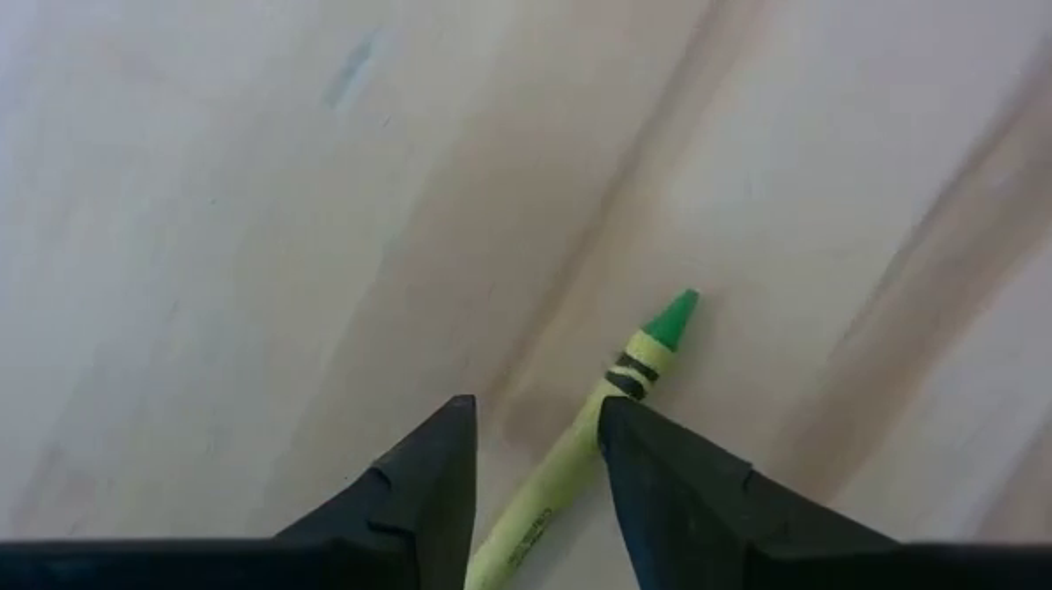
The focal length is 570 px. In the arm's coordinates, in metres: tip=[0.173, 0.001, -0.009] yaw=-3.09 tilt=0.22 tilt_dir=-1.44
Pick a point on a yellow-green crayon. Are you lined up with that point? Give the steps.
Yellow-green crayon: pixel (570, 467)
Going straight down, the gripper lands at: (543, 411)
Offset right in the picture ≈ 0.005 m
Offset up in the picture ≈ -0.010 m
Picture right, in the arm's axes = (cos(yaw), sin(yaw)) = (cos(-3.09), sin(-3.09)) = (-0.999, -0.052)
Picture up, in the arm's axes = (-sin(yaw), cos(yaw)) = (0.052, -0.999)
Move = offset right · picture right + offset up · picture up = 0.005 · (-0.999, -0.052) + (-0.010) · (0.052, -0.999) = (-0.006, 0.010) m
New position = tip + move = (0.173, 0.001) + (-0.006, 0.010) = (0.167, 0.011) m
Length of the move = √((-0.006)² + 0.010²) = 0.012 m
Lined up (within 0.02 m)? 0.012 < 0.02, so yes
